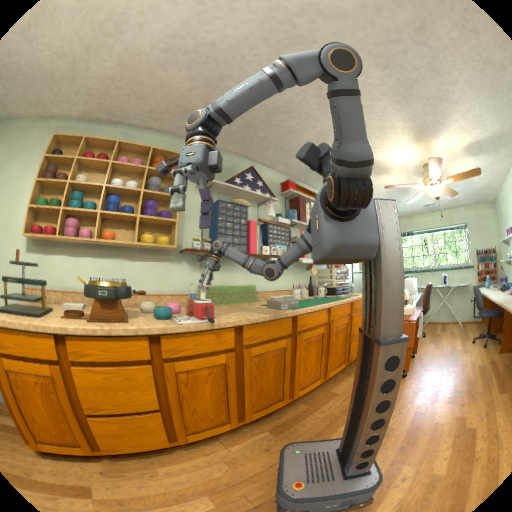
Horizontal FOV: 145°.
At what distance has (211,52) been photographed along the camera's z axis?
29.39 inches

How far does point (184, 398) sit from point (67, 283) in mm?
1107

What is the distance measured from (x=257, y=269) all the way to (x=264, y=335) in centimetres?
49.8

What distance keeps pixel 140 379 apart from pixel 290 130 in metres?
2.100

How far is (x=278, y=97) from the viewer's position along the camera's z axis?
3.833 ft

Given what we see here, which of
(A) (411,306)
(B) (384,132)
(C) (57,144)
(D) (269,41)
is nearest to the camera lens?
(D) (269,41)

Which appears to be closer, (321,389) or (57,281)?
(57,281)

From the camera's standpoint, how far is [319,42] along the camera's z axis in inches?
25.57

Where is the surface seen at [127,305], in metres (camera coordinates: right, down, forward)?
(-0.931, 0.358, 1.228)

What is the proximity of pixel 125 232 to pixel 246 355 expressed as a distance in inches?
47.42

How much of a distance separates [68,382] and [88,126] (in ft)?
6.100

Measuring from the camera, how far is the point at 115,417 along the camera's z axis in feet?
1.973

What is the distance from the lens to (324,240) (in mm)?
538

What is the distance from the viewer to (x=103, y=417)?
564 mm

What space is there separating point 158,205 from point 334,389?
2.331 metres

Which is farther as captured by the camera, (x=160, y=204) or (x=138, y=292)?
(x=160, y=204)

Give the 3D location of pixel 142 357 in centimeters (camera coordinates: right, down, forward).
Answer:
(-53.3, 47.7, 76.2)

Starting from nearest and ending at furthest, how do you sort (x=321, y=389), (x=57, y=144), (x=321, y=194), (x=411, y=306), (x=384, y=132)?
(x=321, y=194)
(x=57, y=144)
(x=384, y=132)
(x=321, y=389)
(x=411, y=306)

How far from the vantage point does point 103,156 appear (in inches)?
41.75

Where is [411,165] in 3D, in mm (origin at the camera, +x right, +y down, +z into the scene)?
(1912, -1113, 1789)

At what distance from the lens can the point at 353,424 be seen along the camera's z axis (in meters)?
0.543

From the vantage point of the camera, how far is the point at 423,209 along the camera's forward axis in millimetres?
3123

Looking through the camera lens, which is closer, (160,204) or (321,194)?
(321,194)
